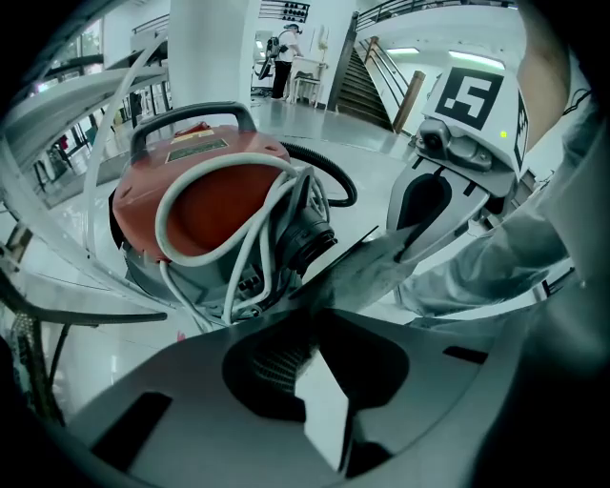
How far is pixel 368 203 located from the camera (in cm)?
78.8

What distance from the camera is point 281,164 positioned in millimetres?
101

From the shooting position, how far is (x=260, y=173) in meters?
0.100

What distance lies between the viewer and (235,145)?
0.113m

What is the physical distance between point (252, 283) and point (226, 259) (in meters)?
0.037

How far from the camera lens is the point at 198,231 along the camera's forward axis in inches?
3.60

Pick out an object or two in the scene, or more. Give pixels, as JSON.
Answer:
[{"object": "white power cord", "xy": [248, 219]}]

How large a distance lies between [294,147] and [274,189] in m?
0.311

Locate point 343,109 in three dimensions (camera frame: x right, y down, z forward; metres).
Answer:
(0.655, -2.345, 1.983)

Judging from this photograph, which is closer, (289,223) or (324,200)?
(289,223)

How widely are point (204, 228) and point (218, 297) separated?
87mm

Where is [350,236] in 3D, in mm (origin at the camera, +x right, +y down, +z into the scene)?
(202, -21, 652)

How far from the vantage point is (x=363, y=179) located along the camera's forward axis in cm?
78.6

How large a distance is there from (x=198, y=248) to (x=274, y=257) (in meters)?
0.068

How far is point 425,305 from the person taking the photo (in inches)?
13.81

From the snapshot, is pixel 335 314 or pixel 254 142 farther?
pixel 254 142

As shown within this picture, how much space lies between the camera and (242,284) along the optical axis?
0.138m

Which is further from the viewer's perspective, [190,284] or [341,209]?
[341,209]
